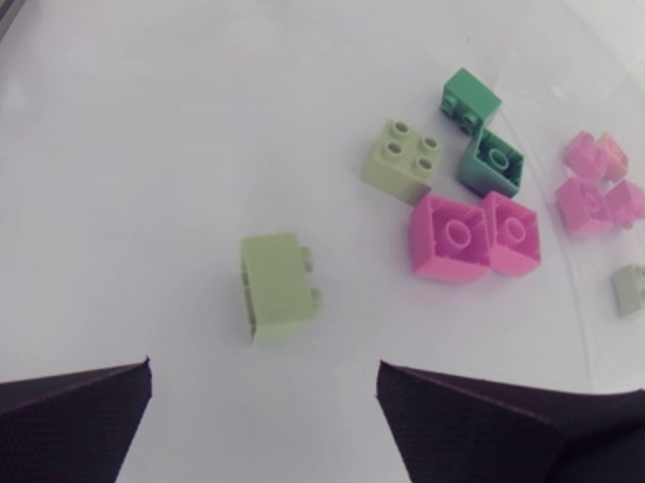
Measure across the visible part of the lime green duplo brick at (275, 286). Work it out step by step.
Actual size ~ 2.0 cm
Endpoints: (244, 291), (306, 283)
Size in pixels = sqrt((306 - 244)**2 + (291 - 283)**2) = 63 px
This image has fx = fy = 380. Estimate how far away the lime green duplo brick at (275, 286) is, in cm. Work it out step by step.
Depth = focal length * actual size / size in pixels = 380 * 2.0 / 63 = 12.1 cm
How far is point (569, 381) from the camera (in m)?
0.148
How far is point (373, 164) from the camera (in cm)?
16.2
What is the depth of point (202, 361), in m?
0.140
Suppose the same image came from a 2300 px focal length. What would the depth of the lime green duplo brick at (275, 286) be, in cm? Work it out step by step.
Depth = focal length * actual size / size in pixels = 2300 * 2.0 / 63 = 73.0 cm
